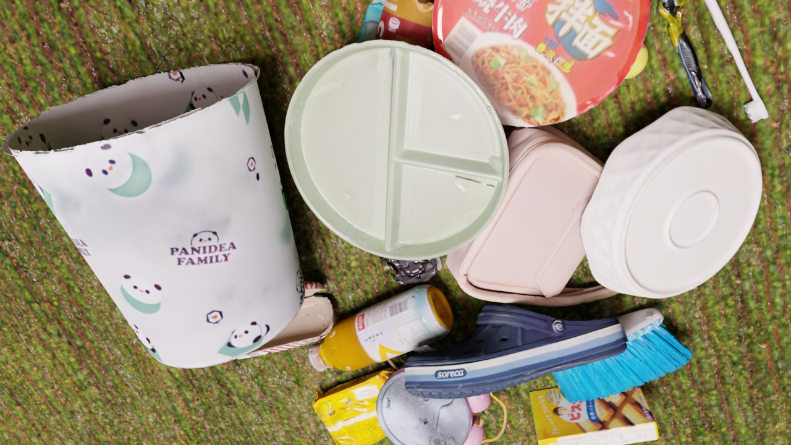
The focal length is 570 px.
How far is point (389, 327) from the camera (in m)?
0.661
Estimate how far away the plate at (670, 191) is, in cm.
57.3
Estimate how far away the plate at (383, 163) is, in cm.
56.1
